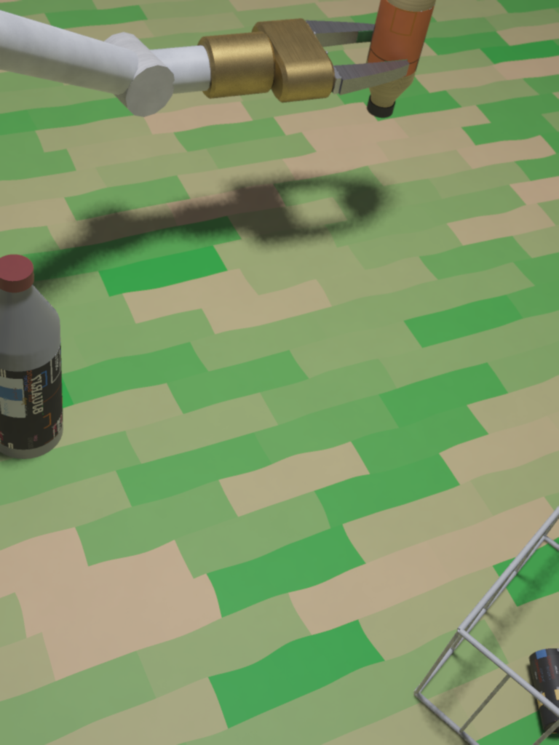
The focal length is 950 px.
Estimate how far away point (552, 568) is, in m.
0.896
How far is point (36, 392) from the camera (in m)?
0.813
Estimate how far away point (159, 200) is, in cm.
114.4
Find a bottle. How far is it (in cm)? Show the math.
Location: (397, 44)
Edge pixels: (369, 49), (418, 61)
Size in the image = √((418 − 369)² + (61 − 49)²) = 50 px
True size ≈ 5.2 cm
Distance = focal length × true size / size in the image = 950 × 5.2 / 50 = 98.8 cm
